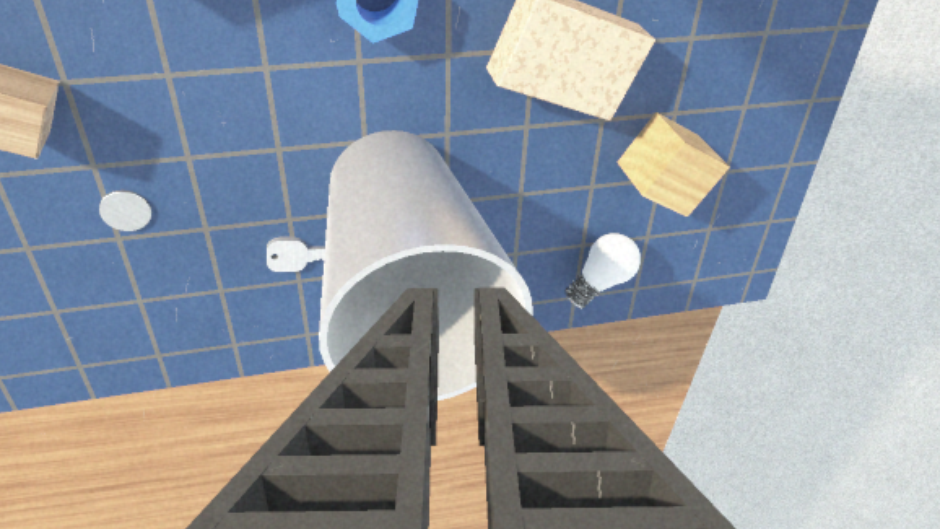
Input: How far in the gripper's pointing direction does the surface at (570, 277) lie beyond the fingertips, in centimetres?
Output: 27.6 cm
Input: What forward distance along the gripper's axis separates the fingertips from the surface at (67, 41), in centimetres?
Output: 20.4 cm
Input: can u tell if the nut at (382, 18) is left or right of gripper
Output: left
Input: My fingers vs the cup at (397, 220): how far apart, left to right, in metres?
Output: 0.023 m left
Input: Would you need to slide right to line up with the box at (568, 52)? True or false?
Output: true
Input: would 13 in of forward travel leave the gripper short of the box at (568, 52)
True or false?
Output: false
